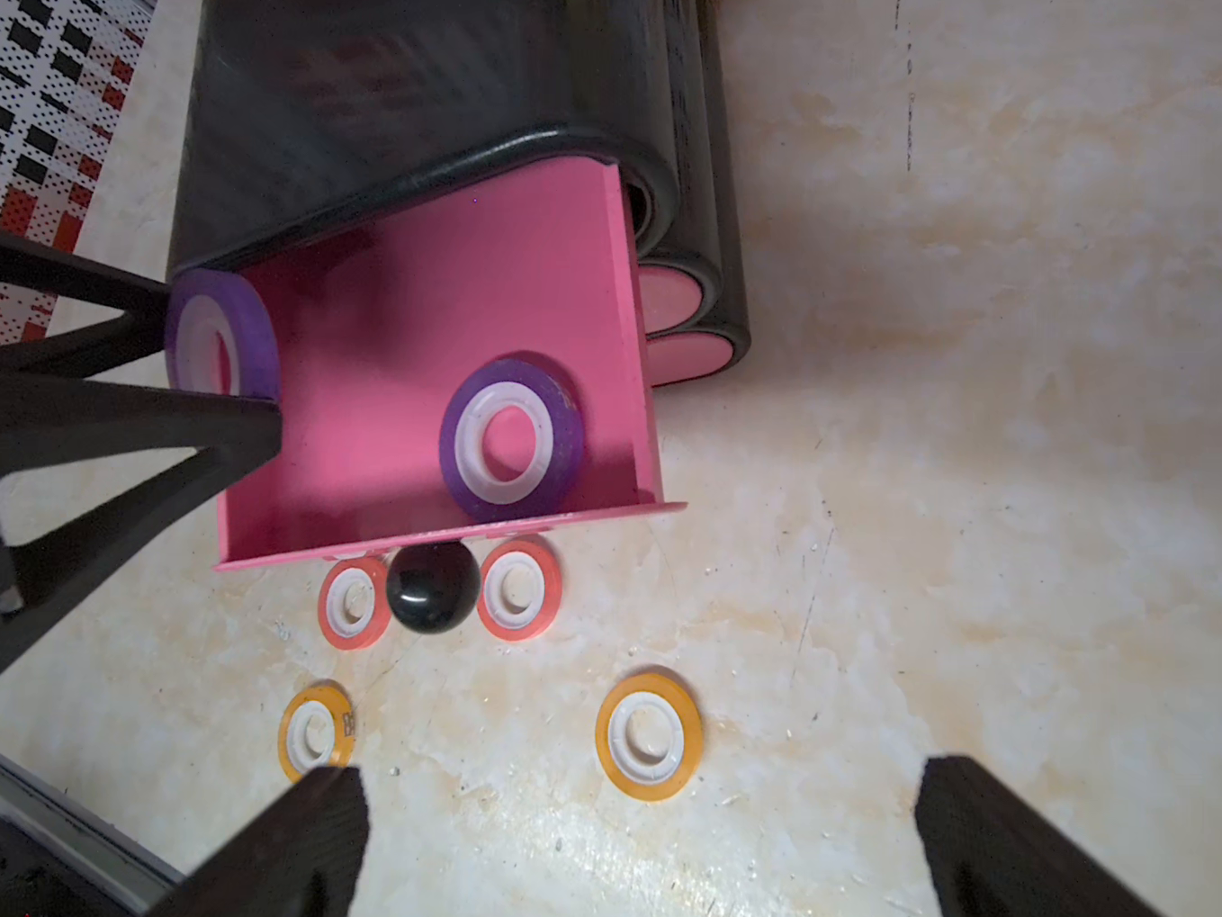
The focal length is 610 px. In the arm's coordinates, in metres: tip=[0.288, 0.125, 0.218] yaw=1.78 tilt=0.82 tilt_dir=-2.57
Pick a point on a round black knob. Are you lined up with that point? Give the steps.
Round black knob: pixel (432, 597)
Where the gripper would land if lowered vertically: (796, 709)
Gap right in the picture: about -0.097 m
Gap up in the picture: about 0.038 m
Picture right, in the arm's axes = (cos(yaw), sin(yaw)) = (cos(1.78), sin(1.78)) = (-0.208, 0.978)
Picture up, in the arm's axes = (-sin(yaw), cos(yaw)) = (-0.978, -0.208)
Move = gap right * picture right + gap up * picture up = -0.097 * (-0.208, 0.978) + 0.038 * (-0.978, -0.208) = (-0.017, -0.103) m
Goal = tip + move = (0.288, 0.125) + (-0.017, -0.103) = (0.271, 0.022) m
Length of the move = sqrt((-0.017)^2 + (-0.103)^2) = 0.104 m
Lined up (within 0.02 m)? 0.104 >= 0.02, so no
